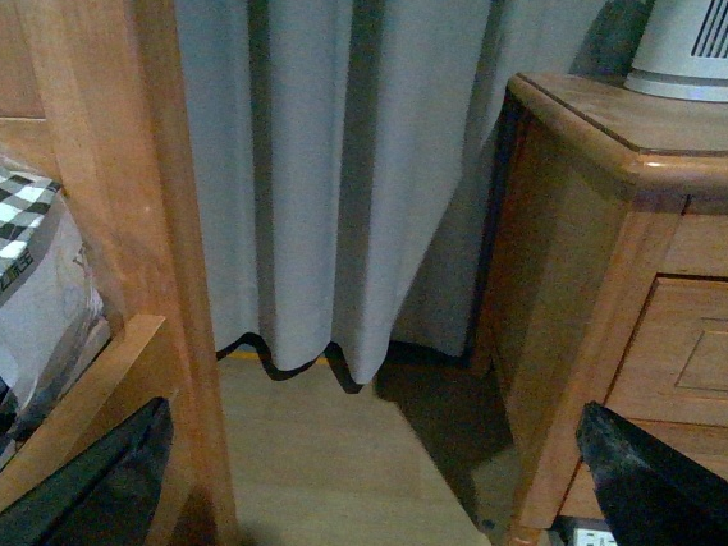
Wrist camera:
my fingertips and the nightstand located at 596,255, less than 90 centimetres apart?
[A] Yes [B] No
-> [A] Yes
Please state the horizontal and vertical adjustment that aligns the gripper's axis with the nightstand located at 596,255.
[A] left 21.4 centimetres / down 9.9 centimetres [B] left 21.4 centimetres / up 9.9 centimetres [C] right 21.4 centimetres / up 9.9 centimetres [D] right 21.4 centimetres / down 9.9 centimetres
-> [D] right 21.4 centimetres / down 9.9 centimetres
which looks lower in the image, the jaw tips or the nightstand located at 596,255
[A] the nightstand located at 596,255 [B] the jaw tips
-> [B] the jaw tips
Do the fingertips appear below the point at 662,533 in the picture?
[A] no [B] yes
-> [A] no
